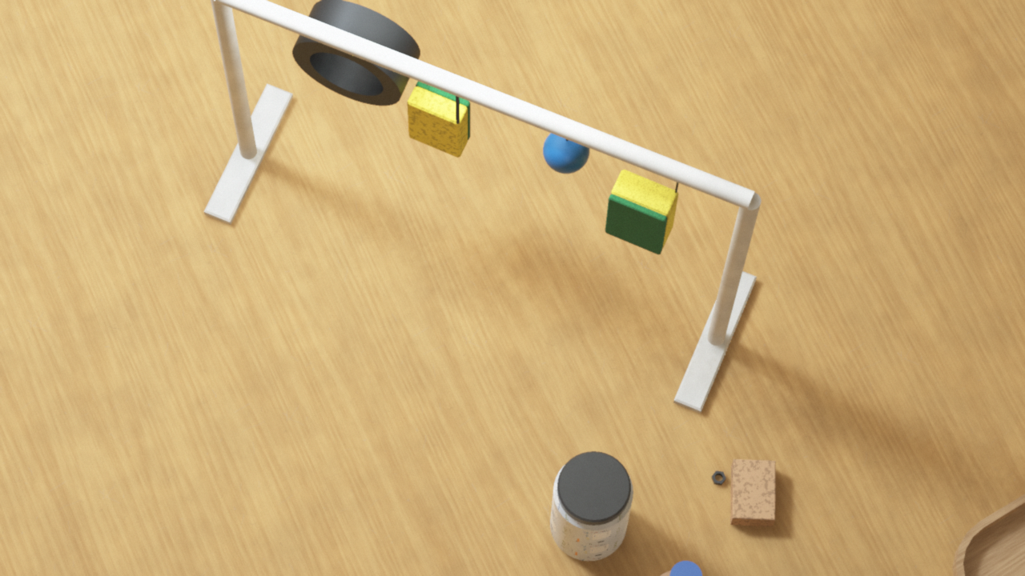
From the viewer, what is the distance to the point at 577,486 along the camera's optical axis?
2742 millimetres

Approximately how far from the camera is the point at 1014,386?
2936 millimetres

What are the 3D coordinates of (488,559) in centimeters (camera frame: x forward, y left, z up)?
(286.4, 2.5, -27.5)

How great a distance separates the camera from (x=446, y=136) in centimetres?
272.9

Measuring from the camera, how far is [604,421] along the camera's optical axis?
2.916 meters

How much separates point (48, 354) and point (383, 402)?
0.350m

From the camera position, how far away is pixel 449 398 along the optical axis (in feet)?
9.584

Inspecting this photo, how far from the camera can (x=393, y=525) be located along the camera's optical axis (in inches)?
113.17

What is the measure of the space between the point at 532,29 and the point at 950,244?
0.504 meters

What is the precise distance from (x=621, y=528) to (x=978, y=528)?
37.0cm

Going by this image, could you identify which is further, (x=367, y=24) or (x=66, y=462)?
(x=66, y=462)

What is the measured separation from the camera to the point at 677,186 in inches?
102.90

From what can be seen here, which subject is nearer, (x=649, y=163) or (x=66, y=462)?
(x=649, y=163)

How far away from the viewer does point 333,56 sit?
8.961ft

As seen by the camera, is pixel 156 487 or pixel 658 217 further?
pixel 156 487

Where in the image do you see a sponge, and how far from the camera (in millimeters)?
(641, 212), 2623 millimeters

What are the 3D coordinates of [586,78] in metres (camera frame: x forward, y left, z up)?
(3.047, -0.080, 0.225)

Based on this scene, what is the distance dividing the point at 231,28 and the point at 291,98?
334mm
